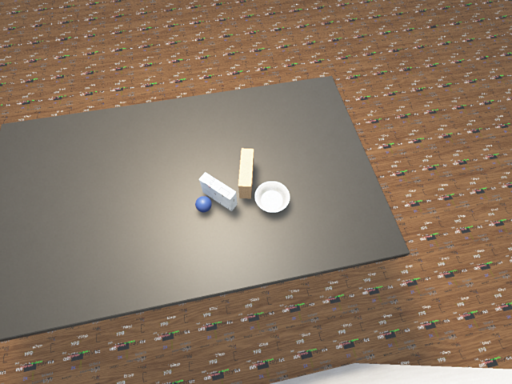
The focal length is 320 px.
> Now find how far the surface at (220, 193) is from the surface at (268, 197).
14 cm
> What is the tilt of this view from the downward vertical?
28 deg
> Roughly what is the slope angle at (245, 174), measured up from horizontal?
0 deg
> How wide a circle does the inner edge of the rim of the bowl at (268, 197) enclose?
9 cm
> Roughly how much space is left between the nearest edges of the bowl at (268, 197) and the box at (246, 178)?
1 cm
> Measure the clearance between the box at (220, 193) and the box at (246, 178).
2 cm
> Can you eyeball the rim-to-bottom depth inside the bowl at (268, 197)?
2 cm
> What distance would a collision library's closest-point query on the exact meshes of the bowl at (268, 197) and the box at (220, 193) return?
5 cm
